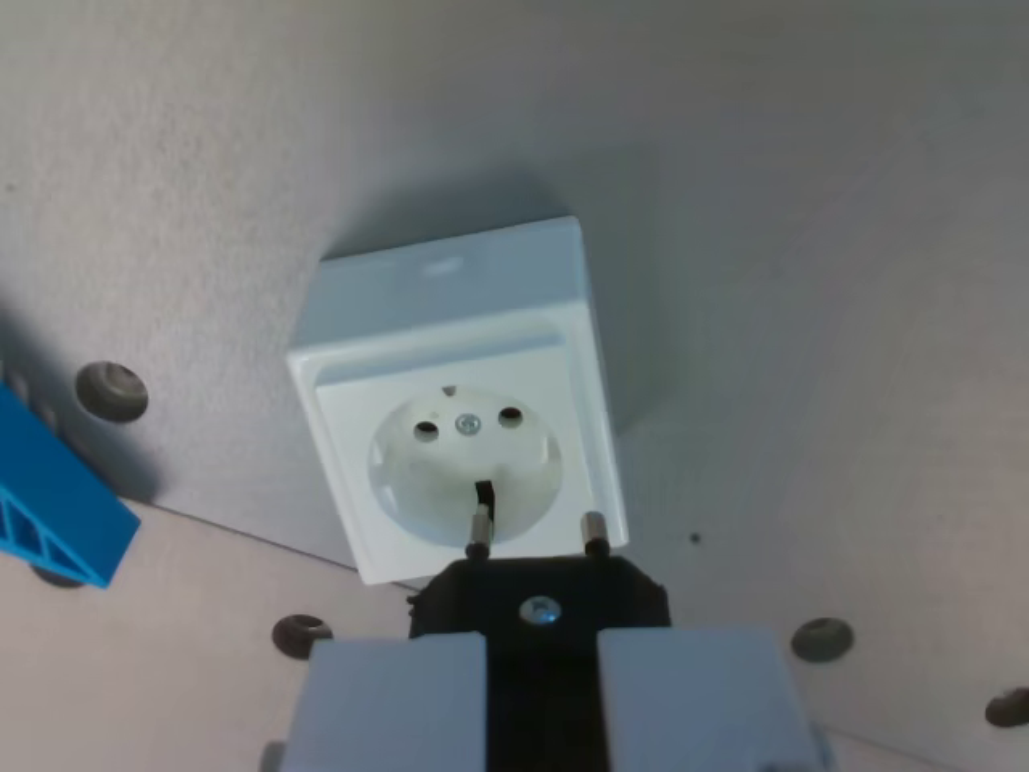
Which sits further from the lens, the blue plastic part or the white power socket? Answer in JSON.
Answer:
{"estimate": "blue plastic part"}
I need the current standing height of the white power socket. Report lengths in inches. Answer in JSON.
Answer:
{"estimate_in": 1.9}
